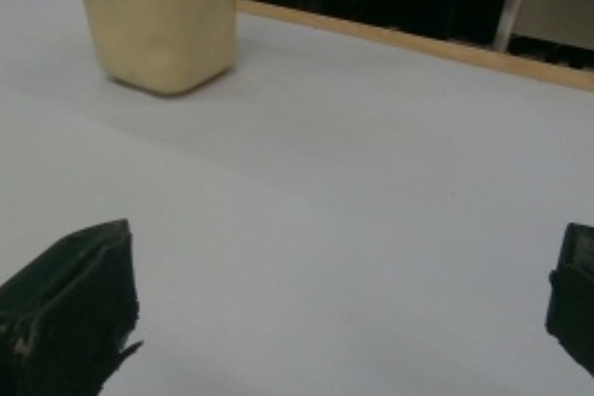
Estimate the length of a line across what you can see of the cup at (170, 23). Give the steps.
Real span ≈ 9.8 cm
Edges: (88, 23), (235, 23)
Apparent span = 235 - 88 = 147 px
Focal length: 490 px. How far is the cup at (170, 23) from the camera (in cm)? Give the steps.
Distance from the camera = focal length · real span / apparent span = 490 · 9.8 / 147 = 32.7 cm
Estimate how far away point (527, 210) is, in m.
0.250
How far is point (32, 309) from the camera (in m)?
0.062
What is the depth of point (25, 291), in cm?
6.6
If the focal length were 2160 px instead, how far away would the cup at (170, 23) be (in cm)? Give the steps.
Distance from the camera = focal length · real span / apparent span = 2160 · 9.8 / 147 = 144.0 cm
